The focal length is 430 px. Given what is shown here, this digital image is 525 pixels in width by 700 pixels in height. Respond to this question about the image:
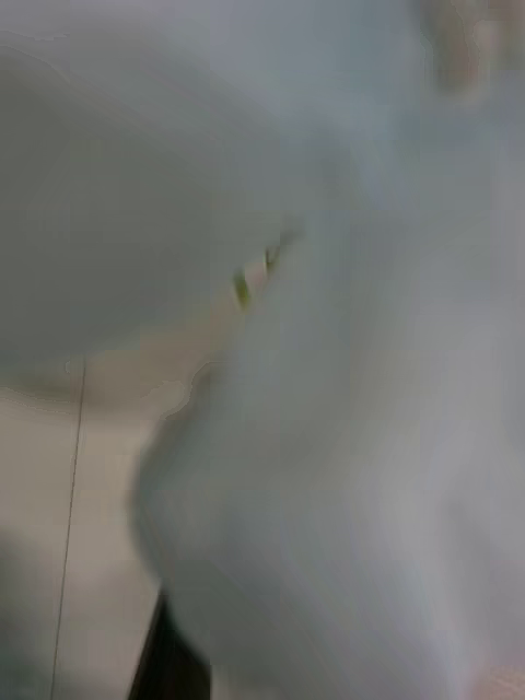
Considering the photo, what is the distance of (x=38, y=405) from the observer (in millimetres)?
109

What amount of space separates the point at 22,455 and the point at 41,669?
0.174ft

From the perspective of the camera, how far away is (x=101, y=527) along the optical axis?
0.106 metres

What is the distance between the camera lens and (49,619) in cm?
10.6

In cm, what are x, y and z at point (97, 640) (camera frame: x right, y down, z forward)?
(-3.9, 7.1, 10.5)

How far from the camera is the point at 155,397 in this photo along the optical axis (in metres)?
0.106

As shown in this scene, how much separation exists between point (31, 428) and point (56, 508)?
2.1cm

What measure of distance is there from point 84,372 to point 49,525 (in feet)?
0.130

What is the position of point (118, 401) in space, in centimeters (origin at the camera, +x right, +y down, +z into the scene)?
(-3.5, 1.3, 10.7)

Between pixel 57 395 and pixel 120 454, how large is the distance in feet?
0.073

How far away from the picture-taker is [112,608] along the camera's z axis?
0.105 m

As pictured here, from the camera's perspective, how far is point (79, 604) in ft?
0.347

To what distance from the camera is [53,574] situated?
0.107 metres

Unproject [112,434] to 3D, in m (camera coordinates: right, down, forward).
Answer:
(-0.036, 0.021, 0.107)

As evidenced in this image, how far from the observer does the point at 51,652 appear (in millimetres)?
106

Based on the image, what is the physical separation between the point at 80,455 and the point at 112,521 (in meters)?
0.018

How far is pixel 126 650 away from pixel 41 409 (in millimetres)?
63

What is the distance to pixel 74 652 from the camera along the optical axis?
105mm
